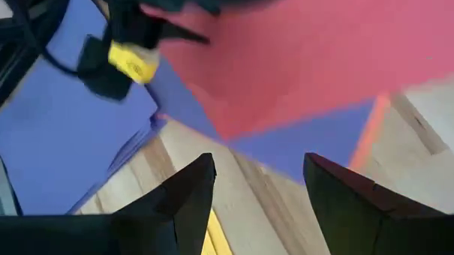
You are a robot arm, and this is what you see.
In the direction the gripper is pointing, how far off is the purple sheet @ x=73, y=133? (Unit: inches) Looks like 8.6 inches.
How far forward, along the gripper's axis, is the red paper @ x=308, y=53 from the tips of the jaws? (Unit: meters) That'd be 0.125 meters.
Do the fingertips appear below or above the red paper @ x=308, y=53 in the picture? In the picture, the fingertips are below the red paper @ x=308, y=53.
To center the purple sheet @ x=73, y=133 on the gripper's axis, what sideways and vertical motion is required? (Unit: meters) The gripper should go 0.244 meters to the left and 0.079 meters down.
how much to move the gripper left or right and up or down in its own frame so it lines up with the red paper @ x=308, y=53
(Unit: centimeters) To line the gripper up with the red paper @ x=308, y=53 in its own frame, it should move 5.0 centimeters to the right and 3.8 centimeters up.
